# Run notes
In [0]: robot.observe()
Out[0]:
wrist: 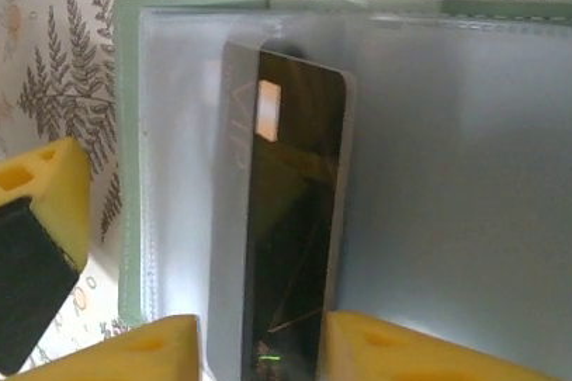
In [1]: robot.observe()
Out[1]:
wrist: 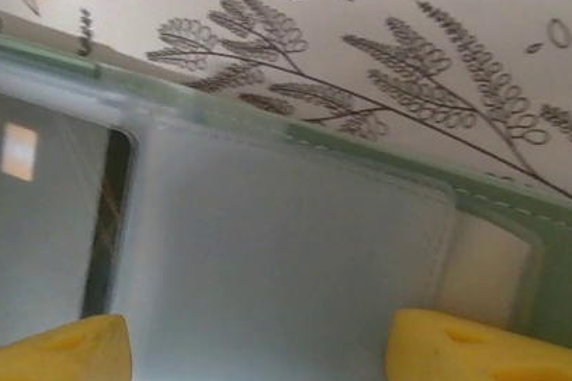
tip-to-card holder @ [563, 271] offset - right 5 centimetres / up 2 centimetres / back 0 centimetres
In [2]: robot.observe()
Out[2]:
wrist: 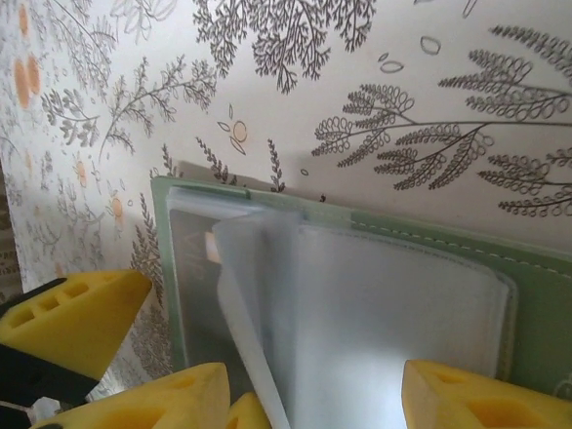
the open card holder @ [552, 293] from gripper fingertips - 6 centimetres
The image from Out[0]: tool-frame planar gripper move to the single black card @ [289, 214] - right 1 centimetre / up 1 centimetre
